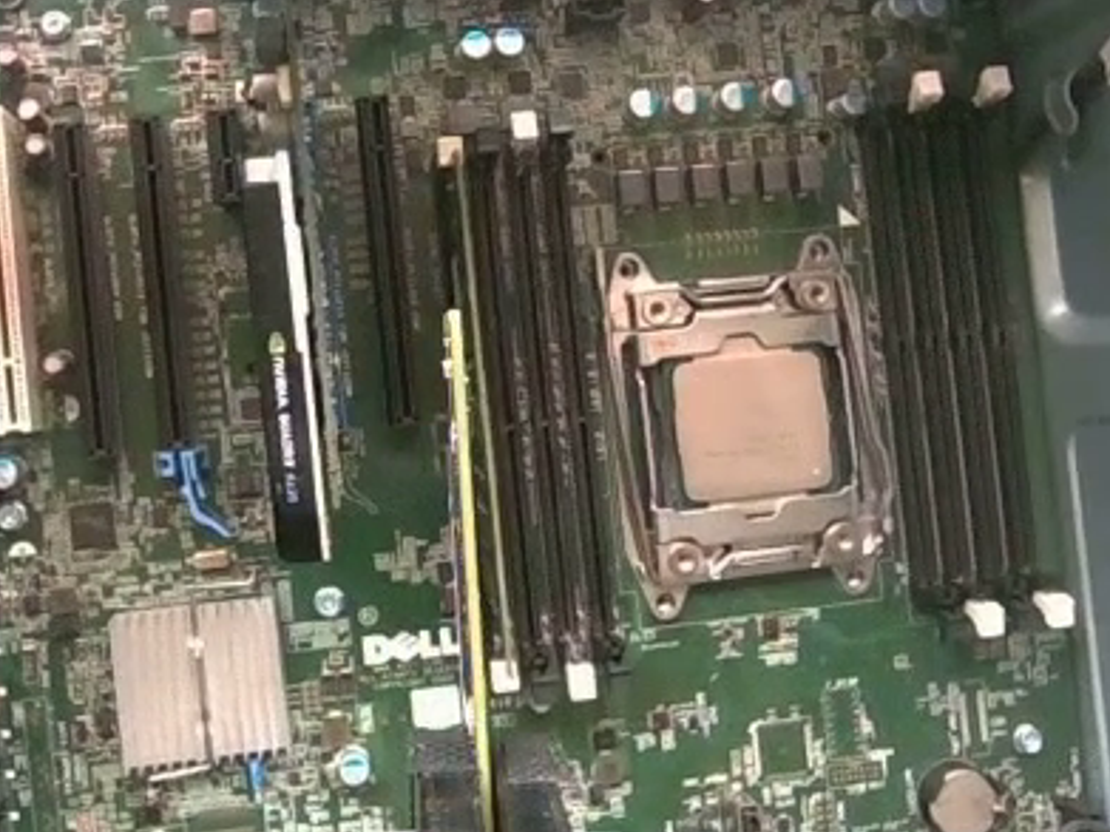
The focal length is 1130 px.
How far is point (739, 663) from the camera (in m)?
0.317
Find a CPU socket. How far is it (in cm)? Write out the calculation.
Position in the image: (753, 455)
Opposite edges: (733, 278), (766, 575)
Span in pixels = √((766 - 733)² + (575 - 278)²) = 299 px
Real span ≈ 8.3 cm
Depth = focal length × real span / span in pixels = 1130 × 8.3 / 299 = 31.4 cm
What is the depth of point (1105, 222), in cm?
30.1
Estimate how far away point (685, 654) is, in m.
0.316
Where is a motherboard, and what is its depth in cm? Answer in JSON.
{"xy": [591, 418], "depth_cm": 31.4}
